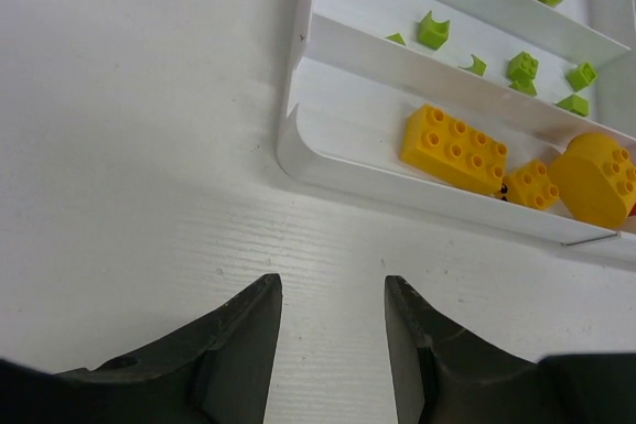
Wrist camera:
In a Cartesian frame with y pointing up over the image, would subtracting the y of the yellow brick near (444, 148) from the y of the lime green brick near (432, 33) give a negative or positive number? Positive
Seen through the front of a slide of this image, which side holds the yellow brick near (444, 148), left or right? Right
If horizontal pixel positions are counted from the image's left edge, is the lime green brick near (432, 33)'s value larger or smaller than the gripper's? Larger
In photo terms, if a rope tied to the lime green brick near (432, 33) is pulled rightwards, does the lime green brick near (432, 33) move toward the centre or away from the centre? Away from the centre
